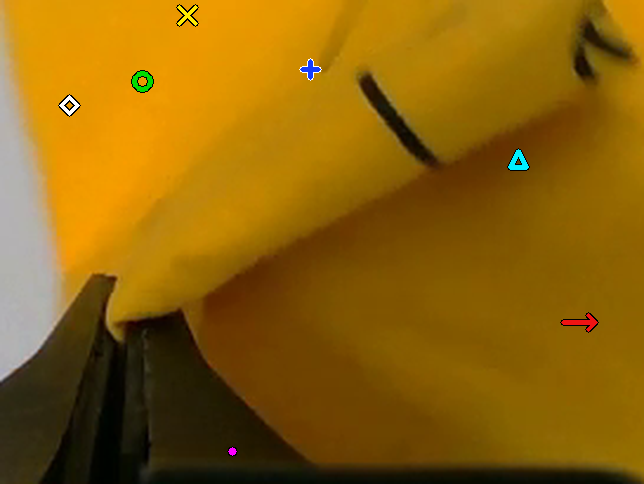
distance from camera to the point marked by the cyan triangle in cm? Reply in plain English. 20.7 cm, roughly.
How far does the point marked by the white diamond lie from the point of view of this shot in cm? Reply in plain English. It's 25.7 cm away.
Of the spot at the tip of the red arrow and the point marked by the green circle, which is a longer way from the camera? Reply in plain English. The point marked by the green circle sits farther back.
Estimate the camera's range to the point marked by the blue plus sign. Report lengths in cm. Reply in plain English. Its depth is about 22.7 cm.
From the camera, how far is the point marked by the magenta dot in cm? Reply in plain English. 8.1 cm.
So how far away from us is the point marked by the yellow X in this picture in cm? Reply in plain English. About 24.0 cm.
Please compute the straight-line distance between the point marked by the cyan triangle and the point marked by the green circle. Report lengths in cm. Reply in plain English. The distance is about 10.2 cm.
